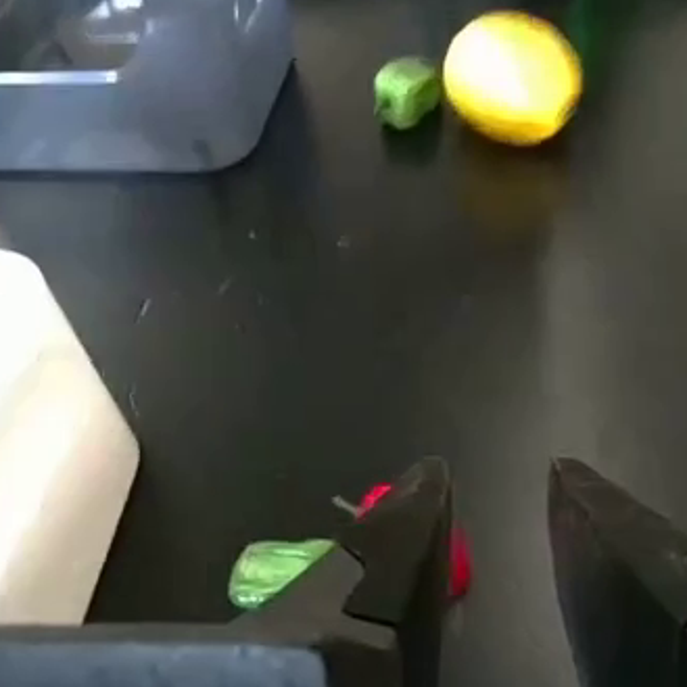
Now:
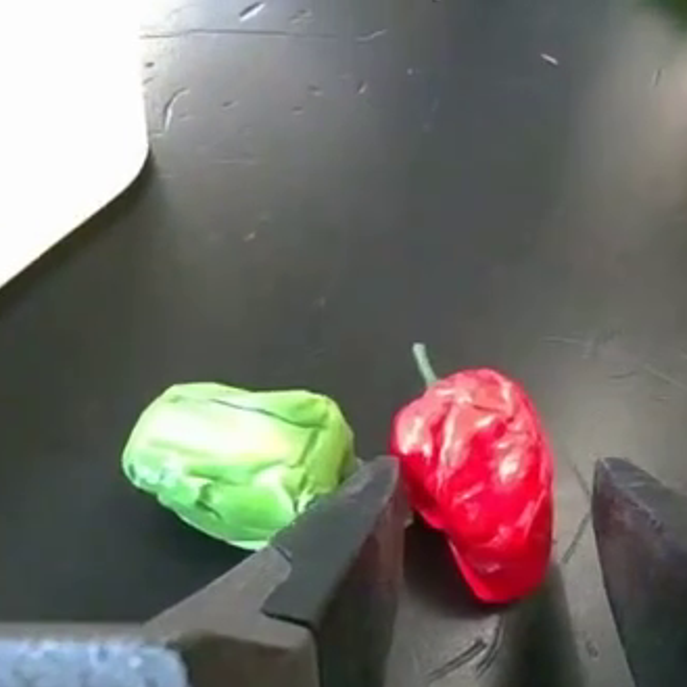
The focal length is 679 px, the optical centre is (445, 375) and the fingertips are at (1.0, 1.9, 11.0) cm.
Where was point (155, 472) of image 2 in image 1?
[246, 598]
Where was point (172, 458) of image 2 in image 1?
[254, 590]
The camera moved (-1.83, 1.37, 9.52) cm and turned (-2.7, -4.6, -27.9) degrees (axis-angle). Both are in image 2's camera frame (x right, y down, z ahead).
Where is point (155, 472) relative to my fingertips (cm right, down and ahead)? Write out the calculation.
Match in image 1: (246, 598)
Lens distortion: small
Corrected for the turn = (246, 598) rotated by (2.7, 4.6, 27.9) degrees = (234, 458)
Disparity in x = 234 - 155 = 79 px
Pixels from centre = 234 - 445 = -211 px
Depth = (focal length * move right - pixels from centre * move ahead) / disparity = (679 * (-1.83) - (-211) * 9.52) / 79 = (-1242.57 - (-2008.72)) / 79 = 766.15 / 79 = 9.7 cm
Right of the camera = (x - centre x) * depth / focal length = (155 - 445) * 9.7 / 679 = -4.1 cm
Down from the camera = (y - centre y) * depth / focal length = (472 - 375) * 9.7 / 679 = 1.4 cm
Offset = (right, down, depth) - fingertips = (-4.1, 1.4, 9.7) - (1.0, 1.9, 11.0) = (-5.1, -0.5, -1.3) cm
Between the fingers? no
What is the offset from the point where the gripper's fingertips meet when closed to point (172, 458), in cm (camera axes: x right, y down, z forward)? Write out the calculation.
Match in image 1: (254, 590)
Lens distortion: small
Corrected for the turn = (254, 590) rotated by (2.7, 4.6, 27.9) degrees = (244, 455)
Disparity in x = 244 - 172 = 72 px
Pixels from centre = 244 - 445 = -201 px
Depth = (focal length * move right - pixels from centre * move ahead) / disparity = (679 * (-1.83) - (-201) * 9.52) / 72 = (-1242.57 - (-1913.52)) / 72 = 670.95 / 72 = 9.3 cm
Right of the camera = (x - centre x) * depth / focal length = (172 - 445) * 9.3 / 679 = -3.7 cm
Down from the camera = (y - centre y) * depth / focal length = (458 - 375) * 9.3 / 679 = 1.1 cm
Offset = (right, down, depth) - fingertips = (-3.7, 1.1, 9.3) - (1.0, 1.9, 11.0) = (-4.7, -0.8, -1.7) cm
Between the fingers? maybe
